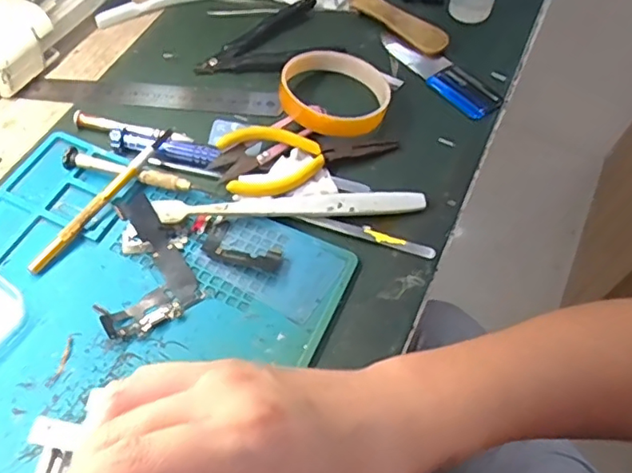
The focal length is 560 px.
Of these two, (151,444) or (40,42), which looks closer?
(151,444)

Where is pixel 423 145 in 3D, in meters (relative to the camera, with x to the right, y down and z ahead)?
(0.077, -0.067, 0.435)

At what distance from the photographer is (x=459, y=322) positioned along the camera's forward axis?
66.2 centimetres

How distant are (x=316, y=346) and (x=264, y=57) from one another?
266 mm

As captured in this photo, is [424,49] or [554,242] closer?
[424,49]

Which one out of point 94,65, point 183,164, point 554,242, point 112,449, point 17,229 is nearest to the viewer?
point 112,449

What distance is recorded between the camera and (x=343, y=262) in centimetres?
36.4

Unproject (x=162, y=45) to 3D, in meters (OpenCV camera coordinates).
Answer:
(-0.133, -0.166, 0.477)

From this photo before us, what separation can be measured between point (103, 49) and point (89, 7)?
0.114ft

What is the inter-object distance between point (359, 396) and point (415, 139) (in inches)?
10.01

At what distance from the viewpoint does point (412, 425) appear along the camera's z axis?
229 millimetres

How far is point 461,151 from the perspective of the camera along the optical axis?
1.402ft

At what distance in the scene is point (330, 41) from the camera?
1.629ft

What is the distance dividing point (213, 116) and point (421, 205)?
0.172 m

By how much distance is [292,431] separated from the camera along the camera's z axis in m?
0.193

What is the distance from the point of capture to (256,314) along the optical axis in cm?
33.9

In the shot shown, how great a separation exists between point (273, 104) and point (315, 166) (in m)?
0.079

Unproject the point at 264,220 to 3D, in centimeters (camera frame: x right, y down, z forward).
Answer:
(-3.5, -1.1, 37.7)

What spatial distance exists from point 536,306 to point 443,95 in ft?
2.768

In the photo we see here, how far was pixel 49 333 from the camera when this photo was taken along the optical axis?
0.320m

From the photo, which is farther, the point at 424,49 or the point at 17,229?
the point at 424,49

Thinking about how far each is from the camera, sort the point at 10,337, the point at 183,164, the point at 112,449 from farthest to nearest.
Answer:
1. the point at 183,164
2. the point at 10,337
3. the point at 112,449

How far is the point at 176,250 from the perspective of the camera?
1.173 feet
